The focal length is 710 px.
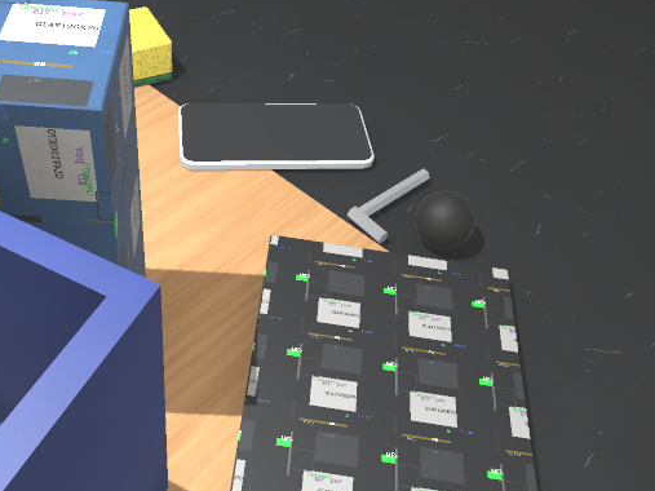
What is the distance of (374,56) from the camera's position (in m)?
0.646

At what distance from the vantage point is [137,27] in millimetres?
556

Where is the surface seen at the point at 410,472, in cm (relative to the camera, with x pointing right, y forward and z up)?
(4.2, 37.5, -11.7)

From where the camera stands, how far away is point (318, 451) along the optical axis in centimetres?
37.4

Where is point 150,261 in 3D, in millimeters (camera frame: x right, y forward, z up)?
(-114, 452, -10)

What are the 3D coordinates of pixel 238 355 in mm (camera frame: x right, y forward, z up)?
(-53, 417, -65)

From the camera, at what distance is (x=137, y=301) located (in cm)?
22.7

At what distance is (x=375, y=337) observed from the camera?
1.399 feet

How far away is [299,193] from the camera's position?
51.3 centimetres

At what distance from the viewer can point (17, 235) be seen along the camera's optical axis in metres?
0.237

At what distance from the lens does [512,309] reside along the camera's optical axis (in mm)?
457

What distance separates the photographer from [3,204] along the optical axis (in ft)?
0.909
